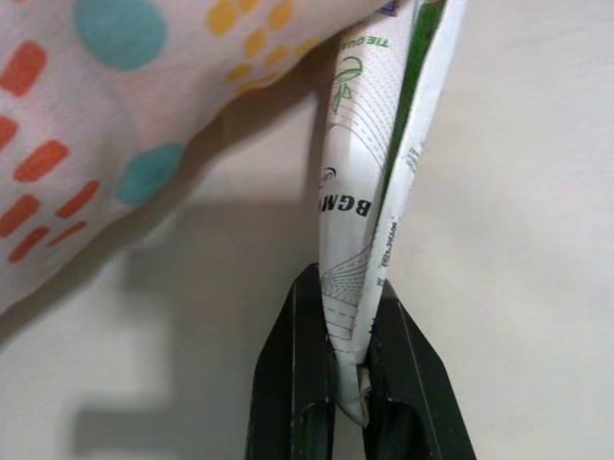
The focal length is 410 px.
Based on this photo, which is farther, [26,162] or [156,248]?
[156,248]

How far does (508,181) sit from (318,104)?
0.056 metres

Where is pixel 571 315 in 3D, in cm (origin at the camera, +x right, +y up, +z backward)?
(6.9, -2.3, -10.5)

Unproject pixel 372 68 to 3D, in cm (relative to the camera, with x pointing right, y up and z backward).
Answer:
(1.3, 3.2, -7.8)

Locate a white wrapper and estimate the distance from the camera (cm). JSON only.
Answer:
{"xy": [373, 230], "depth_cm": 7.2}

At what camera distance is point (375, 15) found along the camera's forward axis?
0.264 feet

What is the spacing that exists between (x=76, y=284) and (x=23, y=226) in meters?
0.038

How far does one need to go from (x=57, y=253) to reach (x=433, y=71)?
83mm

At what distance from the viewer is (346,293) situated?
0.071m

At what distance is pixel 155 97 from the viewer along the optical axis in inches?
2.66

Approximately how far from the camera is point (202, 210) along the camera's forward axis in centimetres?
10.8

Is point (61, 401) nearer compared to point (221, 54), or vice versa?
point (221, 54)

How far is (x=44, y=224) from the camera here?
0.074 metres

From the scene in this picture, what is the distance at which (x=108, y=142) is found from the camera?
0.225 ft

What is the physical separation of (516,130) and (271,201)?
2.82 inches

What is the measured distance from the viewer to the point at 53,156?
6.6cm

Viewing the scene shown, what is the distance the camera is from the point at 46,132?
6.3cm
